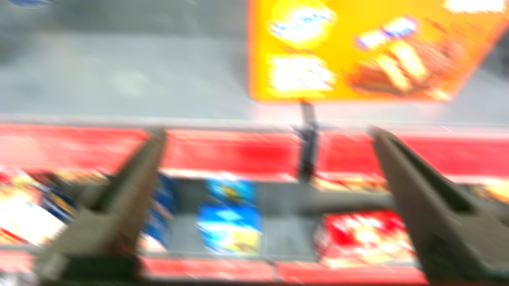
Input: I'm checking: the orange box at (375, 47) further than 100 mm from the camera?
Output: yes
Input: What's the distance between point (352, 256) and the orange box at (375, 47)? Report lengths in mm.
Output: 420 mm
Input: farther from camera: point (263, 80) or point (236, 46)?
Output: point (236, 46)
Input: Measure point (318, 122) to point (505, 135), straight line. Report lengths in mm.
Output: 150 mm
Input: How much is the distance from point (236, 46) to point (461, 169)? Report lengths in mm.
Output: 243 mm
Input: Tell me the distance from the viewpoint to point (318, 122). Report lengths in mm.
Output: 216 mm
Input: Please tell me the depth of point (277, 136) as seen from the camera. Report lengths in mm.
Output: 211 mm
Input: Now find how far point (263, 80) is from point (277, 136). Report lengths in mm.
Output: 48 mm
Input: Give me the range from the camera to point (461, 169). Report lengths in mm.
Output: 219 mm
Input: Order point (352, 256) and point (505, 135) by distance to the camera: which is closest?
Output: point (505, 135)
